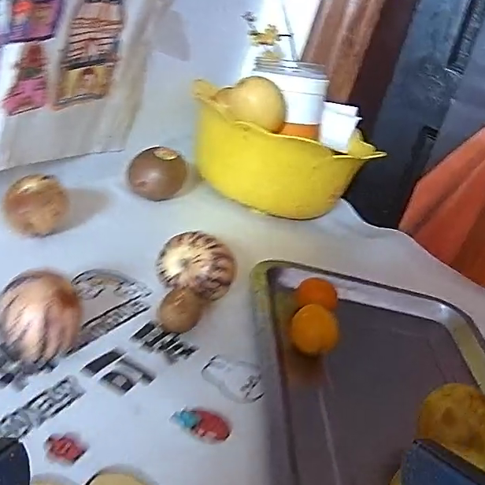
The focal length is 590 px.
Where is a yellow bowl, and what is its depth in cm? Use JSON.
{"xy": [286, 176], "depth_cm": 56.3}
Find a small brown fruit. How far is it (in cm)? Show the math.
Position in the image: (36, 201)
Opposite edges: (2, 205), (68, 205)
Span in the image = 68 - 2 = 66 px
Real span ≈ 4.9 cm
Depth = focal length * real span / span in the image = 590 * 4.9 / 66 = 43.8 cm
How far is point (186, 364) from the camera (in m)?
0.348
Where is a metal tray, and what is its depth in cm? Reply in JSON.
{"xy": [342, 415], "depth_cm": 34.8}
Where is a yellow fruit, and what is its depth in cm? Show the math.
Position in the image: (255, 98)
Opposite edges: (231, 91), (285, 111)
Span in the image = sqrt((285 - 231)^2 + (111 - 91)^2) = 58 px
Real span ≈ 5.4 cm
Depth = focal length * real span / span in the image = 590 * 5.4 / 58 = 54.9 cm
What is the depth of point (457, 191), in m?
0.864
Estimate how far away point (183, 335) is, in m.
0.376
